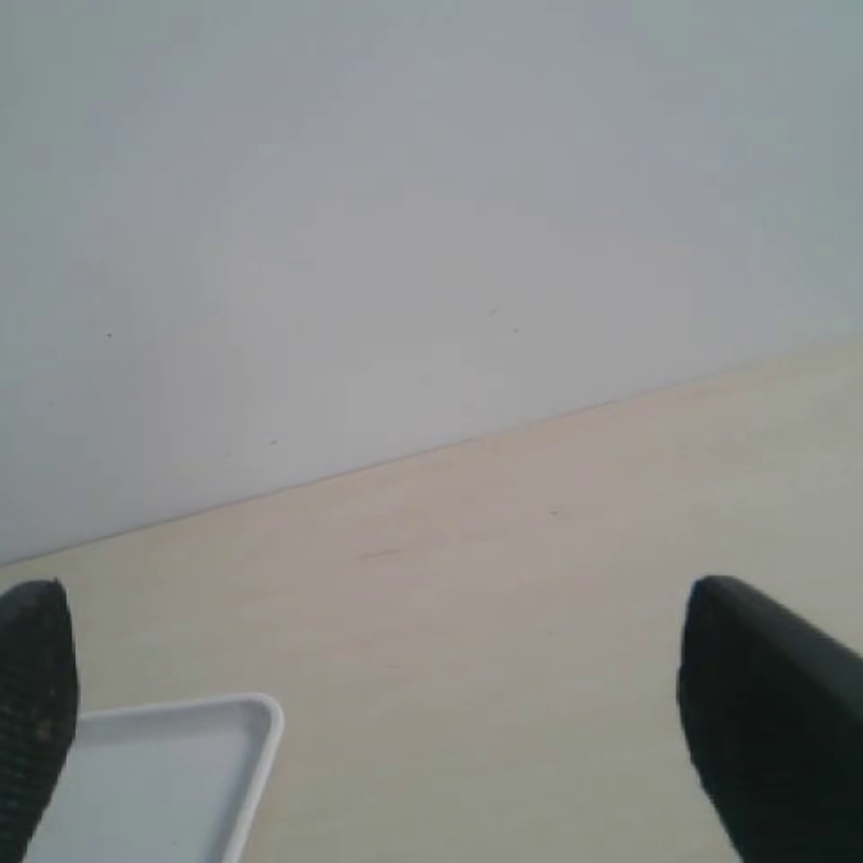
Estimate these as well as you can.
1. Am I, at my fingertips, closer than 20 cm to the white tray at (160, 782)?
no
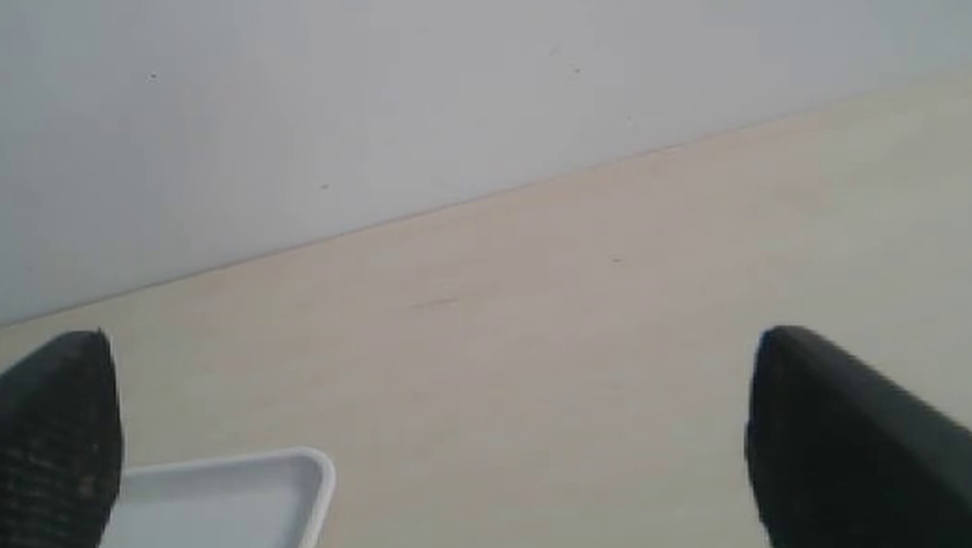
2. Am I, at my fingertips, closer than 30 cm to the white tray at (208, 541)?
no
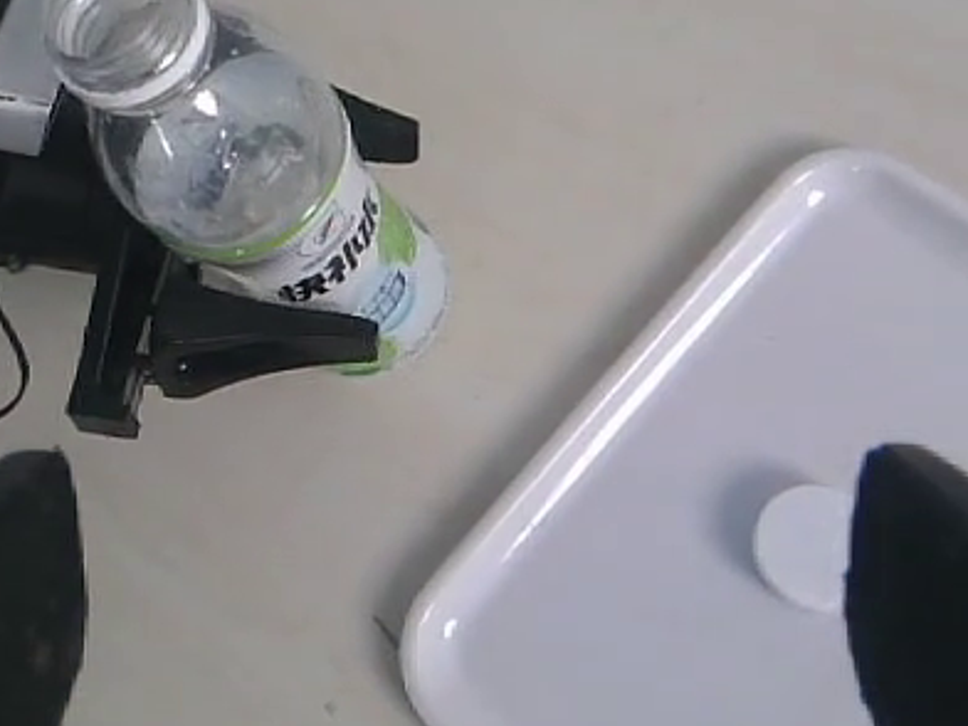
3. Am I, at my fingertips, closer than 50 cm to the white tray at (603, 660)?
yes
